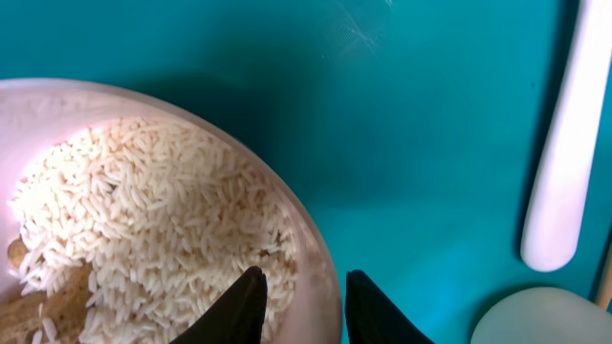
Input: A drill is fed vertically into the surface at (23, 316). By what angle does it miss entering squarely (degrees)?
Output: 46
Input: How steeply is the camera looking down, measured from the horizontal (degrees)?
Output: 73
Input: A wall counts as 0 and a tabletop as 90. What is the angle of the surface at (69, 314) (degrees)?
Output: 42
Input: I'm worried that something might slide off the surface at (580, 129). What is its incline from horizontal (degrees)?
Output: 2
